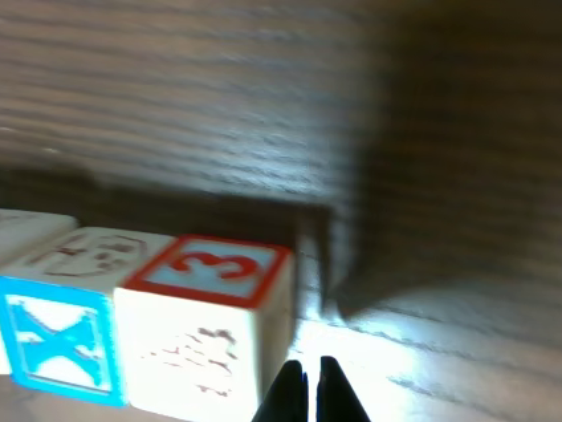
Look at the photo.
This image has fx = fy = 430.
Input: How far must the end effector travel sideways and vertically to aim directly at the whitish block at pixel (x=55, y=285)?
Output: Left by 5.1cm, up by 2.5cm.
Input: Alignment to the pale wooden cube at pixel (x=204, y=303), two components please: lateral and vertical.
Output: Left by 1.8cm, up by 2.5cm.
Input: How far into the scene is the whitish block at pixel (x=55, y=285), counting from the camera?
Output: 8.9cm.
